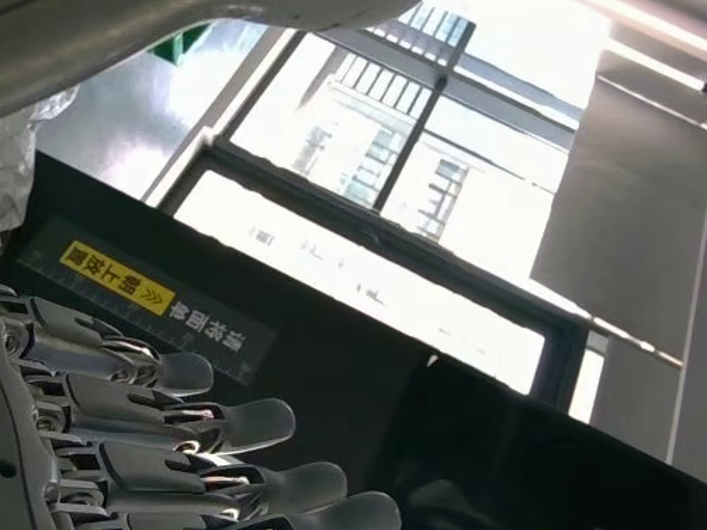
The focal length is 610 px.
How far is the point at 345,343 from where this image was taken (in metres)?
0.44

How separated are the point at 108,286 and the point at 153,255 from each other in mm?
40

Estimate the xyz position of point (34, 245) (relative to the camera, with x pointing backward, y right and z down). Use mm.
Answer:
(-419, -235, -15)

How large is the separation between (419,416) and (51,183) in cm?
32.5

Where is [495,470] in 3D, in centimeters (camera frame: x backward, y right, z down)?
(-42.2, 9.5, 14.0)

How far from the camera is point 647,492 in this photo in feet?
1.42

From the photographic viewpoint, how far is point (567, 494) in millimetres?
423

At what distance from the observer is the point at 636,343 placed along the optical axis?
102.01 inches

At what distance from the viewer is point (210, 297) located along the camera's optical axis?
43.6 centimetres

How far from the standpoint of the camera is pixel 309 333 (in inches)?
17.34

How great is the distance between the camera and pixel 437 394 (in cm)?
43.8

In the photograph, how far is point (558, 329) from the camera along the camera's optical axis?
2.74 meters

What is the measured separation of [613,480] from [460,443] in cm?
10.6

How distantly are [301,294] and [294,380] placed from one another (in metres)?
0.07

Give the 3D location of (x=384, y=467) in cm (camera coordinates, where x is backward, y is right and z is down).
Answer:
(-41.0, 2.0, 13.7)

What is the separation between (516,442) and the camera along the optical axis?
1.421 ft
